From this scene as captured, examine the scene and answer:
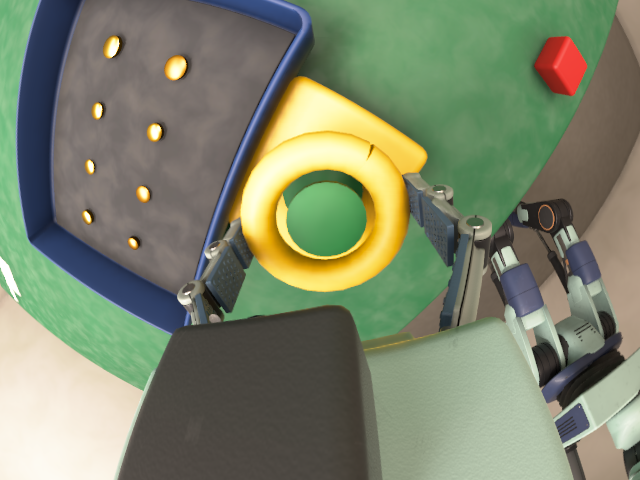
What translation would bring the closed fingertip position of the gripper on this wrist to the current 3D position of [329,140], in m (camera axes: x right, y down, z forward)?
(0.001, -0.040, -0.035)

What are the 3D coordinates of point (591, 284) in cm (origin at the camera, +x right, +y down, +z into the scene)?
(73.7, 12.1, 41.2)

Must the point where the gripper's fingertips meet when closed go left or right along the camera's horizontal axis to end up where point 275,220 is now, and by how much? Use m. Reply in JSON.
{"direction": "left", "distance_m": 0.033}

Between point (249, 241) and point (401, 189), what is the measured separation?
0.102m

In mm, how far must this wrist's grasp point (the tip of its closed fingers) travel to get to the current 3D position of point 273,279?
196

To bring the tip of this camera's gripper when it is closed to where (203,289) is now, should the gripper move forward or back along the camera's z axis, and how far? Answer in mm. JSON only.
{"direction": "back", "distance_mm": 51}

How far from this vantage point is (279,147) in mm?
141

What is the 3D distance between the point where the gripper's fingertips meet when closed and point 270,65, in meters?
0.156

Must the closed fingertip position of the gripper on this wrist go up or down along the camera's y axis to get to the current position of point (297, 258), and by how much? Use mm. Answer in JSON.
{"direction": "down", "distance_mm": 28}

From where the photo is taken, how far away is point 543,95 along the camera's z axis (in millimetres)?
194

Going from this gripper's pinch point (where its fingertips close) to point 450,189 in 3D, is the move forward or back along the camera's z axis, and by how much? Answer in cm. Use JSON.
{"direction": "back", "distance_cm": 4.3}

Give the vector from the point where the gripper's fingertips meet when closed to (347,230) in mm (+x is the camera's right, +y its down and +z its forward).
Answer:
(14, 10, -8)

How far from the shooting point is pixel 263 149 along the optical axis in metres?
0.208

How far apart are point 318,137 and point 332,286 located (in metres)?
0.100

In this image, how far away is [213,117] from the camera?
8.76 inches

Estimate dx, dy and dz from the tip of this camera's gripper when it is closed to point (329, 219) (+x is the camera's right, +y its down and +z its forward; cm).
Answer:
(0.2, 0.3, -1.1)

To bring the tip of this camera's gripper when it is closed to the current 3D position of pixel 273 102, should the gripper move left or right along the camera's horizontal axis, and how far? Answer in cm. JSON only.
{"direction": "left", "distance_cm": 4.0}

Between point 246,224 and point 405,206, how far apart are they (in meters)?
0.100

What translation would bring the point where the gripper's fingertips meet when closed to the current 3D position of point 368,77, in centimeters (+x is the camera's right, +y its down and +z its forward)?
(4.2, -14.0, 3.9)

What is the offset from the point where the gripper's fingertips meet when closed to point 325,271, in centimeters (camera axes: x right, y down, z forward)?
(0.0, 3.8, 0.7)
